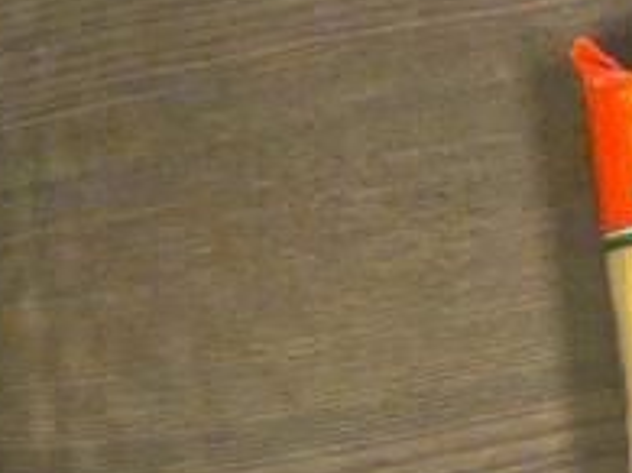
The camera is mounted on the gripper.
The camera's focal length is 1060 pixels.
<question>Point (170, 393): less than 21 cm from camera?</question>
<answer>No.</answer>
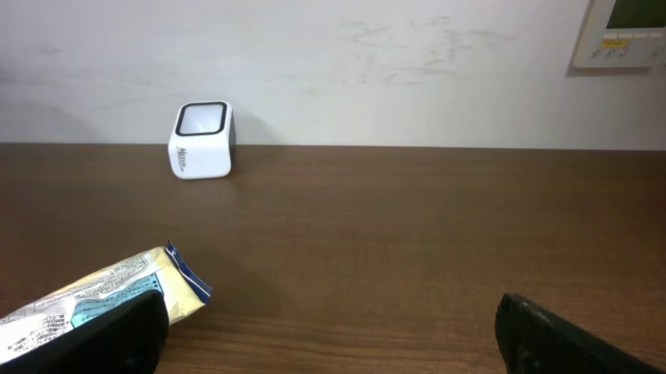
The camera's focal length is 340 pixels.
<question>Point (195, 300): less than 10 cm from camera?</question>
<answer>No.</answer>
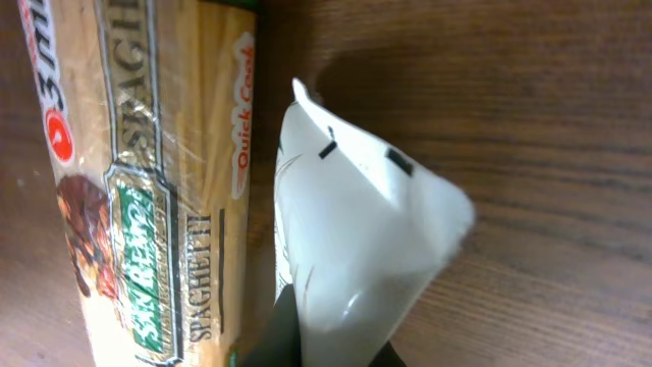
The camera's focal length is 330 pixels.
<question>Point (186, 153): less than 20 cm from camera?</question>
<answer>Yes.</answer>
